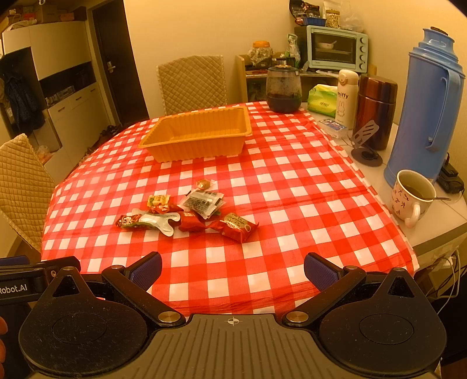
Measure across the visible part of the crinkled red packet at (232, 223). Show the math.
True size ≈ 3.6 cm
Opposite edges: (227, 237), (237, 215)
Size in pixels = √((237 − 227)² + (237 − 215)²) = 24 px
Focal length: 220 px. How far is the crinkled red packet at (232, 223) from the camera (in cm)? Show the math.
Distance from the camera = focal length × true size ÷ size in pixels = 220 × 3.6 ÷ 24 = 33.0 cm
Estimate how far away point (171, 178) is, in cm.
47.5
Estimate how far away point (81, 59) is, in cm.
194.2
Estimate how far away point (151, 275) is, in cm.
10.9
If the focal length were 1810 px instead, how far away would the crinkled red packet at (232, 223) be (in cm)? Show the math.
Distance from the camera = focal length × true size ÷ size in pixels = 1810 × 3.6 ÷ 24 = 271.5 cm
